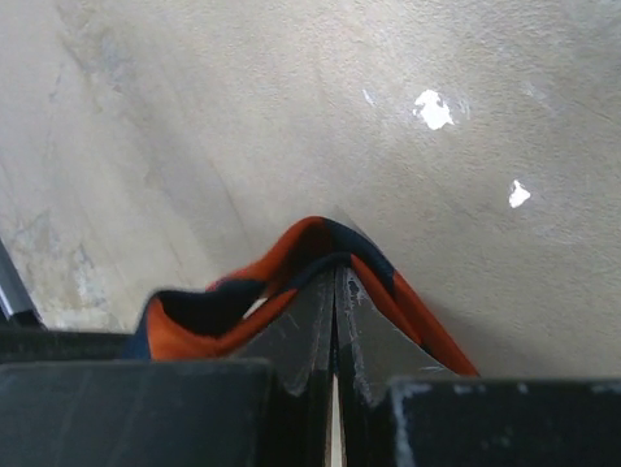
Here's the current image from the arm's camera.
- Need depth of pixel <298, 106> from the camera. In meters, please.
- 0.157 m
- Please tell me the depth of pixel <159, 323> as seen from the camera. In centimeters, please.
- 9.8 cm
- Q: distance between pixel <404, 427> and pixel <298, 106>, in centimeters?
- 13.6 cm
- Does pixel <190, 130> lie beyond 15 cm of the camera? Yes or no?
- Yes
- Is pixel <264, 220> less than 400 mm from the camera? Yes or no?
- Yes
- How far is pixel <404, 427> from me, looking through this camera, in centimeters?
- 3.2 cm
